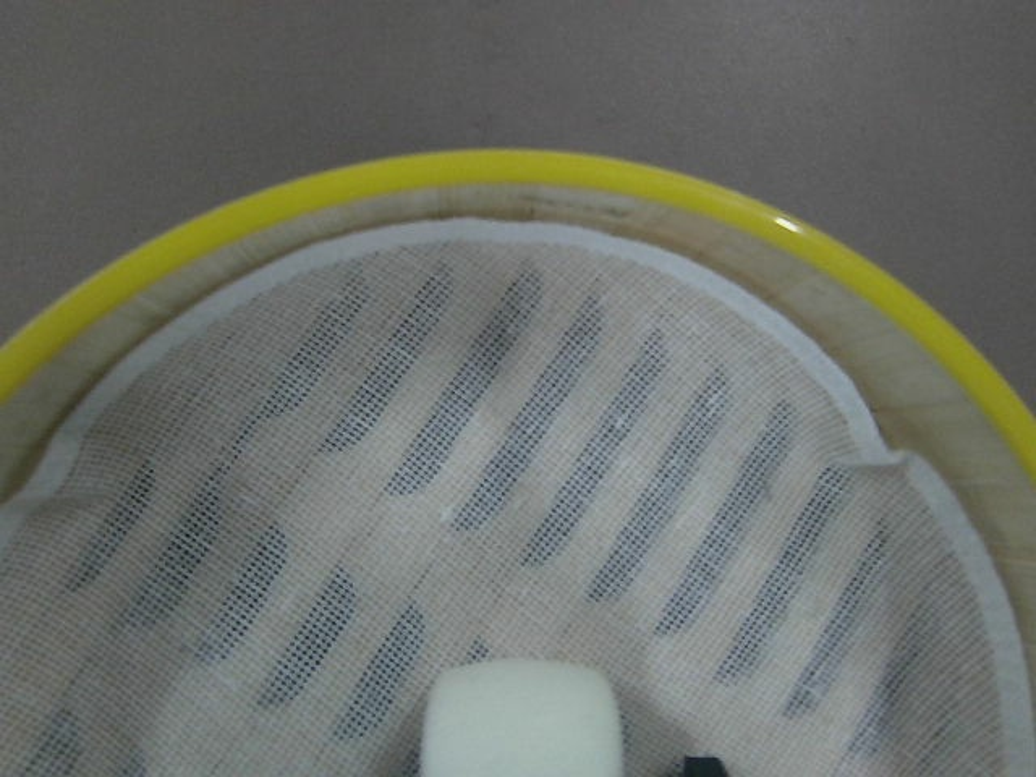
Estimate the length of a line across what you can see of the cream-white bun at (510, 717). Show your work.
True size: about 3.3 cm
Edge pixels: (424, 717), (620, 717)
Apparent size = 620 - 424 = 196 px
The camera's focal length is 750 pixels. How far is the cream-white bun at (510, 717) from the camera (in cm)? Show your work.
Distance = focal length * true size / apparent size = 750 * 3.3 / 196 = 12.6 cm
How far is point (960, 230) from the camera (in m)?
0.197
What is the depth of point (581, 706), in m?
0.129
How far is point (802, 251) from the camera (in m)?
0.146
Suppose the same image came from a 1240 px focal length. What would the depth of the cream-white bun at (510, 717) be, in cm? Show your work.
Distance = focal length * true size / apparent size = 1240 * 3.3 / 196 = 20.9 cm
